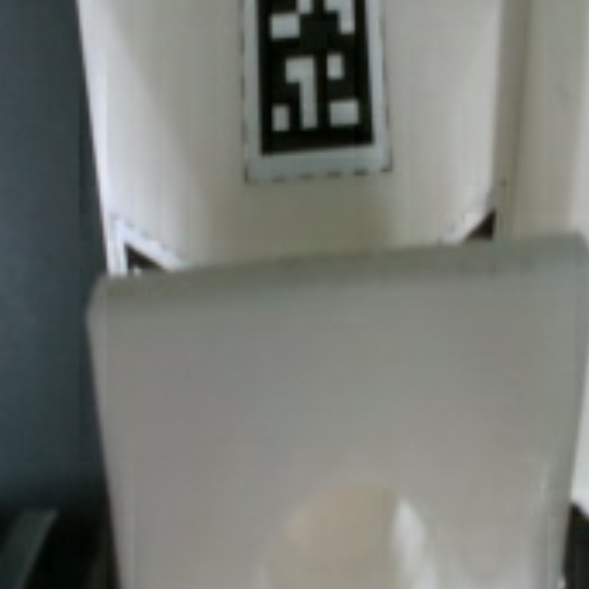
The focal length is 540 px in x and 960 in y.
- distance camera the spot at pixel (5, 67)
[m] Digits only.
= 0.113
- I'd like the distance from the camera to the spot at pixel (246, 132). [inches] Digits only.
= 3.4
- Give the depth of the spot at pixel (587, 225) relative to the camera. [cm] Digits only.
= 9.4
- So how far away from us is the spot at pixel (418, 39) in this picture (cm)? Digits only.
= 9.5
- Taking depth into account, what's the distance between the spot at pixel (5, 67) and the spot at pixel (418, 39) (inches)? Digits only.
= 3.3
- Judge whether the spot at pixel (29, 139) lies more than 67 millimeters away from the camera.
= yes
